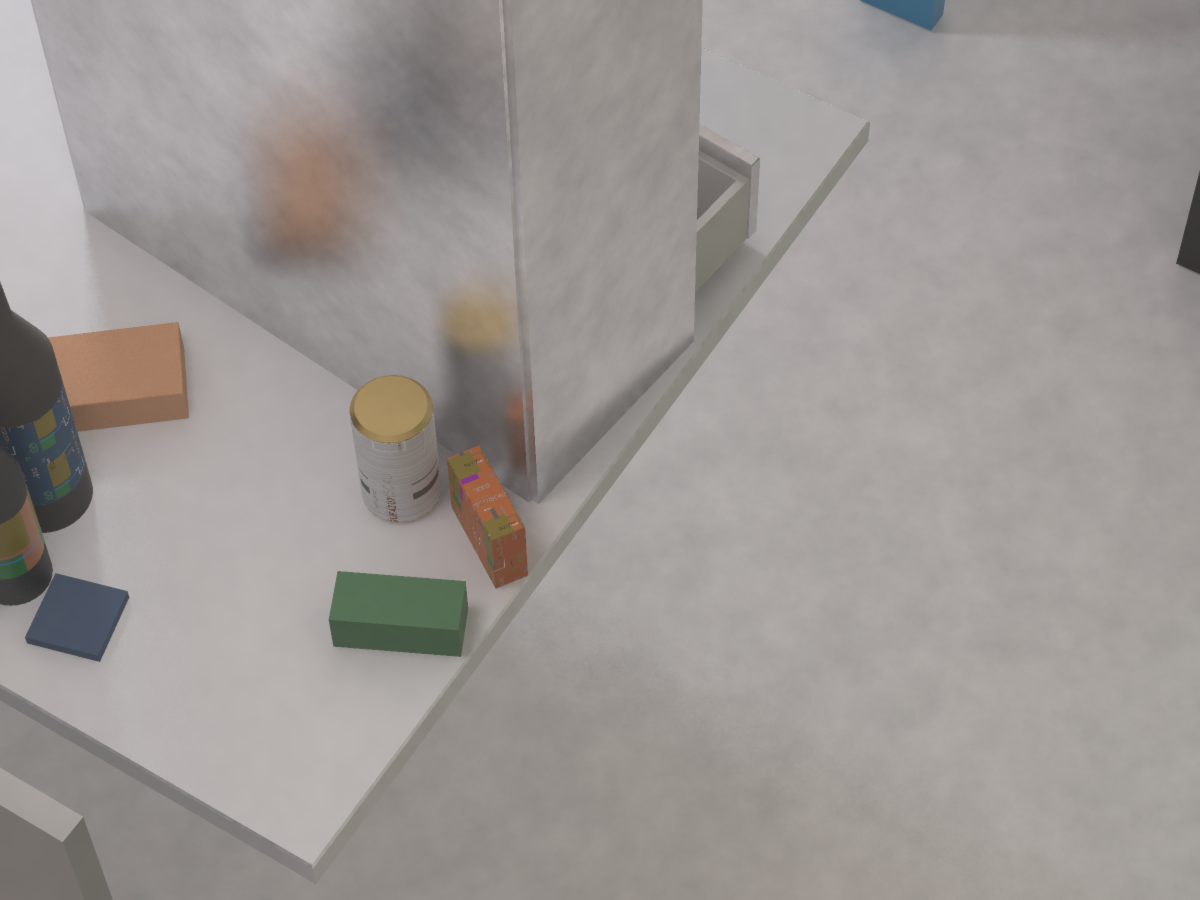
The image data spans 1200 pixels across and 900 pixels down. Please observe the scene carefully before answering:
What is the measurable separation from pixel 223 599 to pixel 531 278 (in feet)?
1.315

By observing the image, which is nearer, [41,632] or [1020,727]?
[41,632]

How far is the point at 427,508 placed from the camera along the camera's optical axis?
89.21 inches

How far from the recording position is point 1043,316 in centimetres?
334.9

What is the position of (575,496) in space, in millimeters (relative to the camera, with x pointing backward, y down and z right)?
(-2284, 38, -20)

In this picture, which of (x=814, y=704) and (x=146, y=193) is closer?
(x=146, y=193)

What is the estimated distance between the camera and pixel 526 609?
3.120 meters

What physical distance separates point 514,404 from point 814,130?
0.493 m

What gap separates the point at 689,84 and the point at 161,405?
543 mm

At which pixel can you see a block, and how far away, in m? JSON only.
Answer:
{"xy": [398, 613], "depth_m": 2.173}

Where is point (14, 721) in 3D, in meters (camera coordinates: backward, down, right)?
(-3.045, 0.299, -0.644)

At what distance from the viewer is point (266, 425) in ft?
7.639

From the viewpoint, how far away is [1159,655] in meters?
3.076

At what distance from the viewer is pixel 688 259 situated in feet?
7.443

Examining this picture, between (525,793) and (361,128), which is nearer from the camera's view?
(361,128)

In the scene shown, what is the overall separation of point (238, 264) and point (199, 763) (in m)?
0.441

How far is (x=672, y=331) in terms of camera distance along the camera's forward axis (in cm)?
232.2

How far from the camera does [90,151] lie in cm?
237.0
